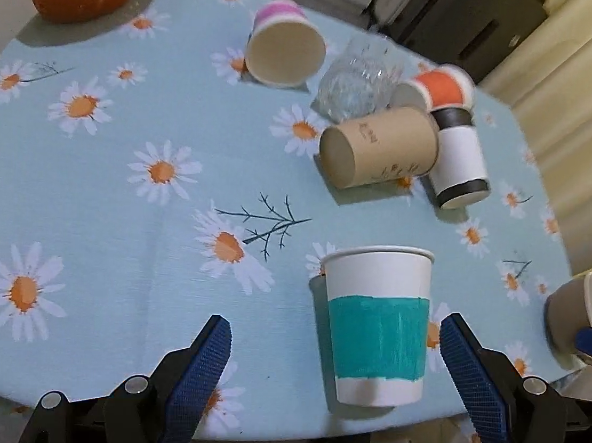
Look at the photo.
(1) How wide does the brown cup near x=393, y=143 measure? Report lengths in mm.
Solution: 56 millimetres.
(2) wondering how long the brown cup near x=393, y=143 is
Report lengths in mm.
Solution: 103 millimetres.
(3) How wide should I open the fingers to get around the teal-banded paper cup near x=378, y=287? Report lengths in mm.
Solution: 57 millimetres.
(4) Distance from the brown cup near x=393, y=143 to the pink-striped cup near x=287, y=49? Report lengths in mm.
Solution: 133 millimetres.
